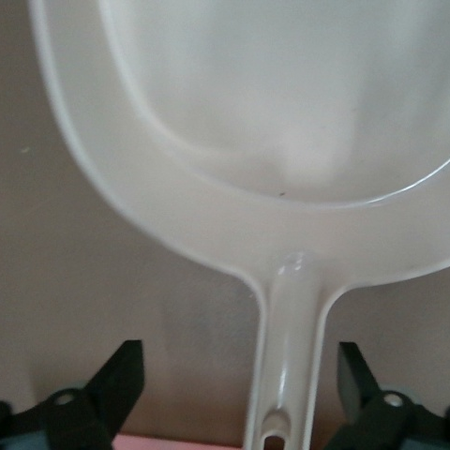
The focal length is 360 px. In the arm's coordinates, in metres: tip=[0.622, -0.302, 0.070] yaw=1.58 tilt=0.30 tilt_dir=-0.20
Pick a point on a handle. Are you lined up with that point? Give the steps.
Handle: at (289, 367)
Going straight down, the gripper lands at: (254, 282)
Offset right in the picture ~ 0.022 m
Offset up in the picture ~ -0.007 m
Picture right, in the arm's axes = (cos(yaw), sin(yaw)) = (cos(1.58), sin(1.58)) = (-0.009, 1.000)
Picture up, in the arm's axes = (-sin(yaw), cos(yaw)) = (-1.000, -0.009)
Move = offset right * picture right + offset up * picture up = 0.022 * (-0.009, 1.000) + (-0.007) * (-1.000, -0.009) = (0.007, 0.022) m
Goal = tip + move = (0.622, -0.302) + (0.007, 0.022) = (0.629, -0.280) m
Length of the move = sqrt(0.007**2 + 0.022**2) = 0.023 m
Lined up (within 0.02 m)? 0.023 >= 0.02, so no
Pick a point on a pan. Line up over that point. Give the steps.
Pan: at (307, 123)
Going straight down, the gripper lands at: (254, 282)
Offset right in the picture ~ 0.032 m
Offset up in the picture ~ 0.099 m
Picture right, in the arm's axes = (cos(yaw), sin(yaw)) = (cos(1.58), sin(1.58)) = (-0.009, 1.000)
Picture up, in the arm's axes = (-sin(yaw), cos(yaw)) = (-1.000, -0.009)
Move = offset right * picture right + offset up * picture up = 0.032 * (-0.009, 1.000) + 0.099 * (-1.000, -0.009) = (-0.099, 0.031) m
Goal = tip + move = (0.622, -0.302) + (-0.099, 0.031) = (0.523, -0.271) m
Length of the move = sqrt((-0.099)**2 + 0.031**2) = 0.104 m
Lined up already (within 0.02 m)? 0.104 >= 0.02, so no
